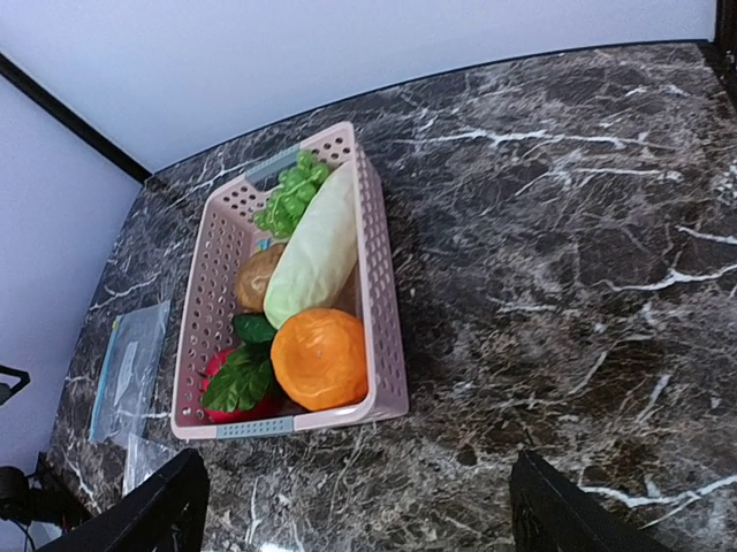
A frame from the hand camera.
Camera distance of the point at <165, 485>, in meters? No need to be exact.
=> 0.07 metres
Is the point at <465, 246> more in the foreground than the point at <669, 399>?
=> nope
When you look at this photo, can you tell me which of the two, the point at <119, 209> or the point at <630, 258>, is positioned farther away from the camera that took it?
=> the point at <119, 209>
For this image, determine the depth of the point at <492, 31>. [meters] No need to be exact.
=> 0.43 metres
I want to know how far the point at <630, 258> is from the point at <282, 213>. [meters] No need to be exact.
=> 0.35 metres
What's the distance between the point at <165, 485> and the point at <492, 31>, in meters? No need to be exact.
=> 0.56 metres
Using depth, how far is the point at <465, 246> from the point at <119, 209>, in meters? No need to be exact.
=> 0.86 metres
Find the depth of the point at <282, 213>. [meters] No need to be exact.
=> 0.43 metres
